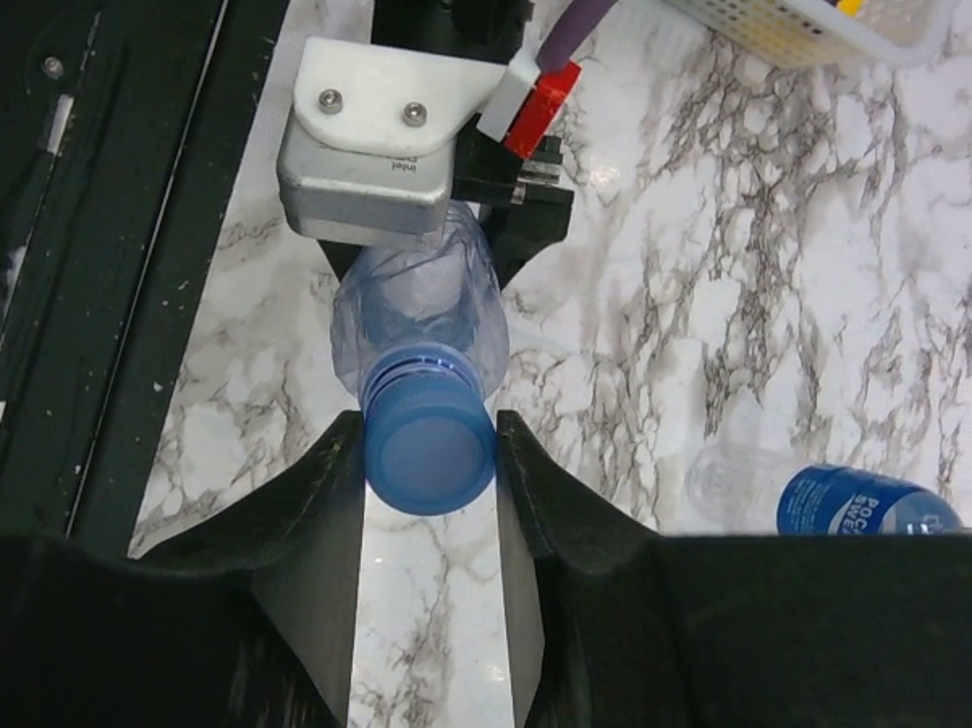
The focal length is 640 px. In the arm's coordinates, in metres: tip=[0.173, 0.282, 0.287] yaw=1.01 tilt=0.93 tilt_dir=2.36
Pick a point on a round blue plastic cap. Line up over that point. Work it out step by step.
Round blue plastic cap: pixel (431, 437)
Where the gripper would land: (432, 427)
Gap right in the image: about -0.003 m
Gap up in the image: about -0.001 m
Image right, in the arm's axes = (cos(yaw), sin(yaw)) = (cos(1.01), sin(1.01)) = (0.532, 0.847)
Image up, in the arm's axes = (-sin(yaw), cos(yaw)) = (-0.847, 0.532)
Move = gap right * image right + gap up * image up = -0.003 * (0.532, 0.847) + (-0.001) * (-0.847, 0.532) = (-0.001, -0.003) m
New position = tip + move = (0.173, 0.282) + (-0.001, -0.003) = (0.172, 0.279) m
Length of the move = sqrt((-0.001)^2 + (-0.003)^2) = 0.003 m
Already lined up (within 0.02 m)? 0.003 < 0.02, so yes
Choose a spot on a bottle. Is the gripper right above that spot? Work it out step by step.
Bottle: pixel (419, 330)
Where the gripper would land: (432, 427)
Gap right in the image: about 0.005 m, ignoring height (the point only appears left of the landing spot because of the viewpoint)
Gap up in the image: about 0.024 m
Image right, in the arm's axes = (cos(yaw), sin(yaw)) = (cos(1.01), sin(1.01)) = (0.532, 0.847)
Image up, in the arm's axes = (-sin(yaw), cos(yaw)) = (-0.847, 0.532)
Move = gap right * image right + gap up * image up = 0.005 * (0.532, 0.847) + 0.024 * (-0.847, 0.532) = (-0.018, 0.017) m
New position = tip + move = (0.173, 0.282) + (-0.018, 0.017) = (0.155, 0.299) m
Length of the move = sqrt((-0.018)^2 + 0.017^2) = 0.025 m
Lined up (within 0.02 m)? 0.025 >= 0.02, so no
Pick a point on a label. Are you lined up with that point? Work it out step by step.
Label: pixel (830, 500)
Where the gripper would land: (432, 427)
Gap right in the image: about 0.265 m
Gap up in the image: about -0.065 m
Image right, in the arm's axes = (cos(yaw), sin(yaw)) = (cos(1.01), sin(1.01)) = (0.532, 0.847)
Image up, in the arm's axes = (-sin(yaw), cos(yaw)) = (-0.847, 0.532)
Move = gap right * image right + gap up * image up = 0.265 * (0.532, 0.847) + (-0.065) * (-0.847, 0.532) = (0.196, 0.190) m
New position = tip + move = (0.173, 0.282) + (0.196, 0.190) = (0.369, 0.472) m
Length of the move = sqrt(0.196^2 + 0.190^2) = 0.273 m
Lined up (within 0.02 m)? 0.273 >= 0.02, so no
